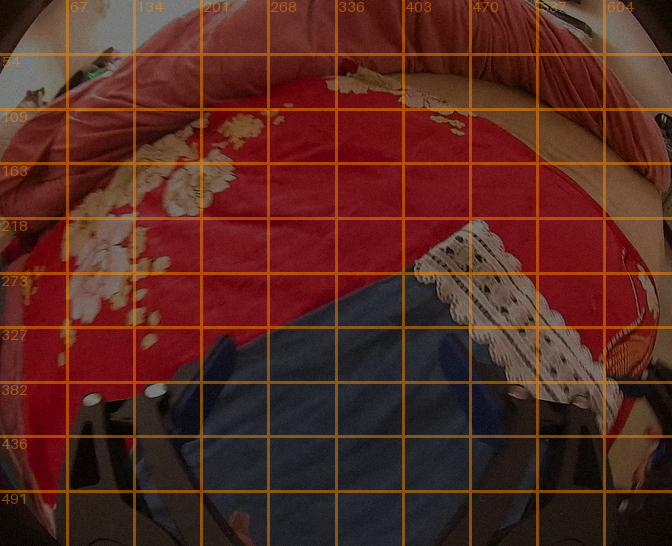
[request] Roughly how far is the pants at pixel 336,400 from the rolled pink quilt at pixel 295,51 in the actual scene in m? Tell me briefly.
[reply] 0.52 meters
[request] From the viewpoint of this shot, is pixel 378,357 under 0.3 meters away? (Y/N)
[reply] Y
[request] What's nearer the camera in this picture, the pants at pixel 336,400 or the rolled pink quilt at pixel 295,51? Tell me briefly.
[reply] The pants is closer to the camera.
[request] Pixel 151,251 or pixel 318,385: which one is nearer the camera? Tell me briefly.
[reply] Pretty sure it's pixel 318,385.
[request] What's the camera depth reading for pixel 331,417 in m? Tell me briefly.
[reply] 0.13 meters or so.
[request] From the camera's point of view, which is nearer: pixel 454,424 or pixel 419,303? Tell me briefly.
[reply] Pixel 454,424 is the nearer one.
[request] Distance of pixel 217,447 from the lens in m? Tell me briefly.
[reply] I'd estimate 0.12 meters.
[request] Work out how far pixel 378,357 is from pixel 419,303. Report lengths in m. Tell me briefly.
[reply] roughly 0.04 meters
